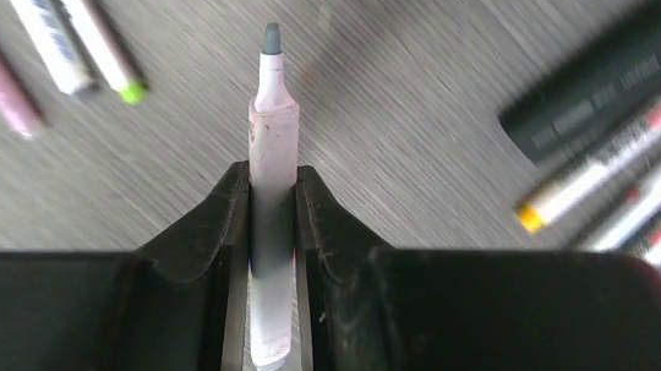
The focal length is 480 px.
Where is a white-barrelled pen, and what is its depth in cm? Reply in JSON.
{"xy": [274, 112], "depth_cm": 11.8}
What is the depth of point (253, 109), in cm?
12.1
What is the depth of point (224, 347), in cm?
7.1
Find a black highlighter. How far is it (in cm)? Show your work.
Position in the image: (627, 65)
Endpoints: (583, 50), (631, 113)
Apparent size = √((631 - 583)² + (113 - 50)²) = 79 px
Real size ≈ 2.9 cm
Depth = focal length × real size / apparent size = 480 × 2.9 / 79 = 17.6 cm
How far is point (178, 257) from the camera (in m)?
0.08
